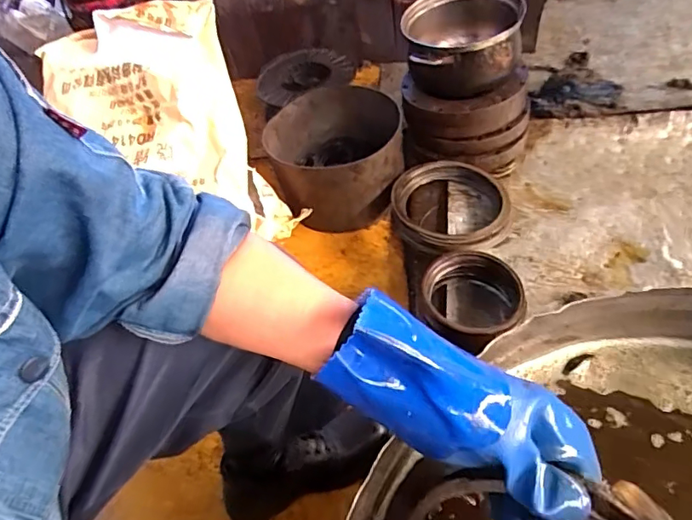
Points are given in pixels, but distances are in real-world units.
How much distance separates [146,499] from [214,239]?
1.886ft

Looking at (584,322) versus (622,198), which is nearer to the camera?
(584,322)

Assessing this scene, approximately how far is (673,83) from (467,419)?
45.50 inches

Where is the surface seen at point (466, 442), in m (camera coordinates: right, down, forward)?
(0.077, 0.116, 0.333)

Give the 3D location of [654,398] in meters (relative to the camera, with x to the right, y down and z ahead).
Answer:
(0.274, 0.123, 0.464)

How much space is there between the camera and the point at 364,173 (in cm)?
89.3

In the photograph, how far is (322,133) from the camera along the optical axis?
1.106 meters

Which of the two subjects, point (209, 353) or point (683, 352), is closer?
point (209, 353)

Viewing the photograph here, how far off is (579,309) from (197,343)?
1.061 feet

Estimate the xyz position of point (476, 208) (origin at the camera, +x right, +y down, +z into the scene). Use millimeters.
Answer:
(240, -95, 958)

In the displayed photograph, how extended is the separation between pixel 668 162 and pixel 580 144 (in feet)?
0.533

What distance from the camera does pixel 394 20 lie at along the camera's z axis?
1.240m

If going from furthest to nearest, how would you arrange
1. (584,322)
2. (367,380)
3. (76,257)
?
(584,322), (367,380), (76,257)

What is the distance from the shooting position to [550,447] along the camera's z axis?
1.121 ft

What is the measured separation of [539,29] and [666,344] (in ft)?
3.439

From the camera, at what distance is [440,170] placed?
3.257 ft

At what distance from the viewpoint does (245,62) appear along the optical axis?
4.590 ft

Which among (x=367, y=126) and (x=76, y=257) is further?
(x=367, y=126)

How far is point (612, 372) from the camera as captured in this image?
18.92 inches

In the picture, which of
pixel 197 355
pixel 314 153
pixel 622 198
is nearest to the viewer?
pixel 197 355

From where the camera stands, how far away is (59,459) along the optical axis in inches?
12.67

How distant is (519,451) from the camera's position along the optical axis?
1.079ft

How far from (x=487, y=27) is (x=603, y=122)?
0.984ft
